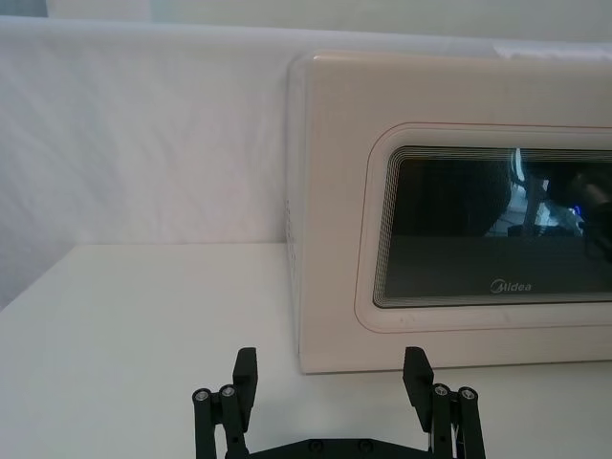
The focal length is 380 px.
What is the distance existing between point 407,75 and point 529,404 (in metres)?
0.263

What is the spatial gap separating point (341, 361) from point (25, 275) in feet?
1.676

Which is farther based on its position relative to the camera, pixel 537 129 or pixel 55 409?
pixel 55 409

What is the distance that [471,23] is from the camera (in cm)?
59.2

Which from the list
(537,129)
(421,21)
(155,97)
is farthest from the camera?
(421,21)

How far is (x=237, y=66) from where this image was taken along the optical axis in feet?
1.560

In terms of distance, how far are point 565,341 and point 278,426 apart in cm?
24.7

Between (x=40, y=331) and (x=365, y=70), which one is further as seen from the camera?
(x=40, y=331)

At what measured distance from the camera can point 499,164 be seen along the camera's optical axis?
0.254 meters

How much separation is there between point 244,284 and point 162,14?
0.397 m

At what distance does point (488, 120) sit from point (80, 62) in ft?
1.523

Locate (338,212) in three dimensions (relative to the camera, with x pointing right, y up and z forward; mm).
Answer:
(19, 11, 250)

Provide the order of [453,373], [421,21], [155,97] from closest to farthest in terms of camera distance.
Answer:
1. [453,373]
2. [155,97]
3. [421,21]

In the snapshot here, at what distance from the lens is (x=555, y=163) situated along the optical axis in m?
0.257

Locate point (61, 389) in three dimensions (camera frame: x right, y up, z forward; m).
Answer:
(-0.196, -0.127, 0.298)

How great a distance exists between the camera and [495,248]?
283 mm

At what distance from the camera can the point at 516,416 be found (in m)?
0.281

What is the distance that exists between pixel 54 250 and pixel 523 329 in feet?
1.951

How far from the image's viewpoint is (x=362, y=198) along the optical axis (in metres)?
0.248

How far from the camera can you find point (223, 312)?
405 mm

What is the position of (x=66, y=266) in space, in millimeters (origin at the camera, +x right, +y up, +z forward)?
(-309, -47, 480)

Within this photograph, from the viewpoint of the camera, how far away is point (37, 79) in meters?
0.455
